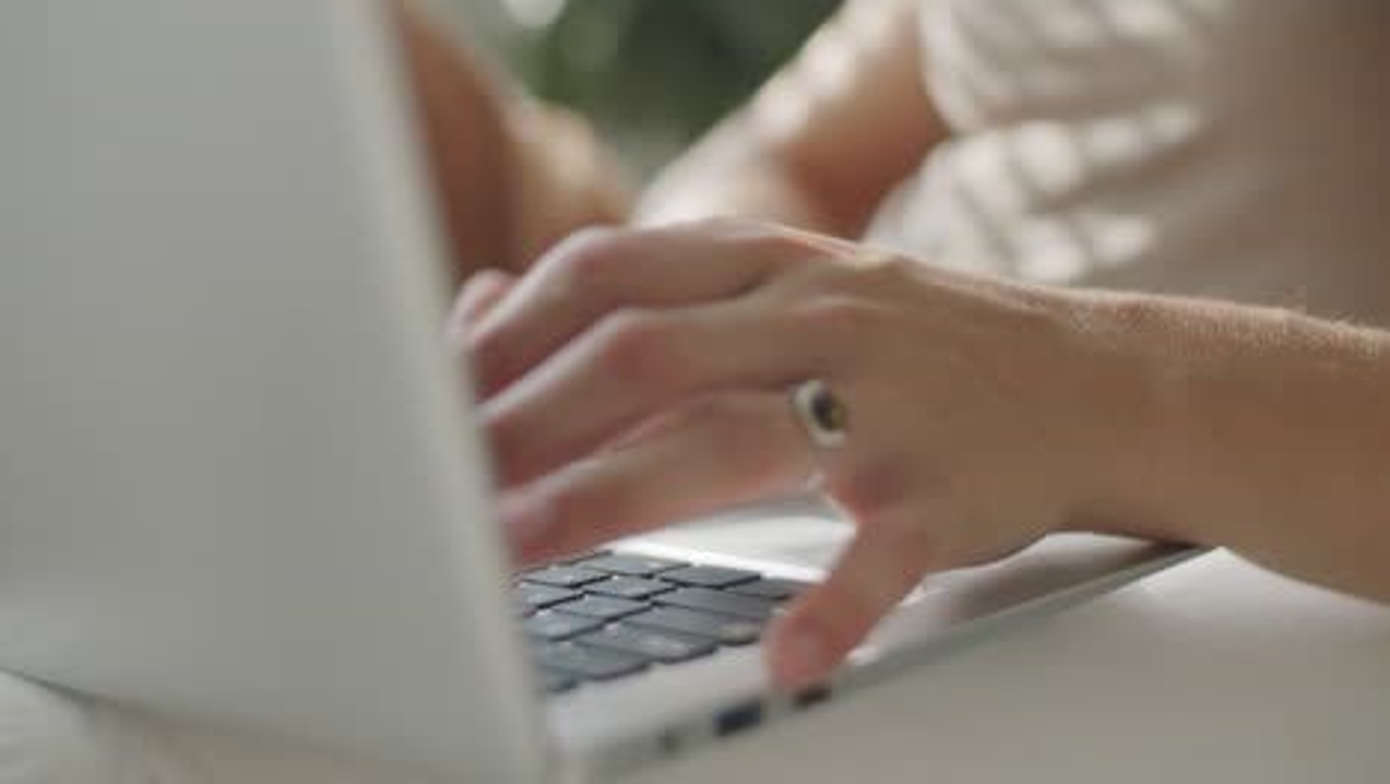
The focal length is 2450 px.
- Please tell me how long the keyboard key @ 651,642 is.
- 2.9 centimetres
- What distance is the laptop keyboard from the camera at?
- 58.4 centimetres
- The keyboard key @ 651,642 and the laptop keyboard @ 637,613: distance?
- 3.7 centimetres
